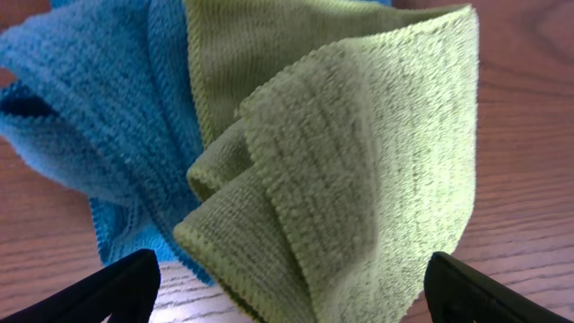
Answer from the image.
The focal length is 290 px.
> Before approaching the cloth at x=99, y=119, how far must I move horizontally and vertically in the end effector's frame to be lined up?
6.1 centimetres left, 4.3 centimetres up.
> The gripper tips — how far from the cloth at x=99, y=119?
7.7 centimetres.
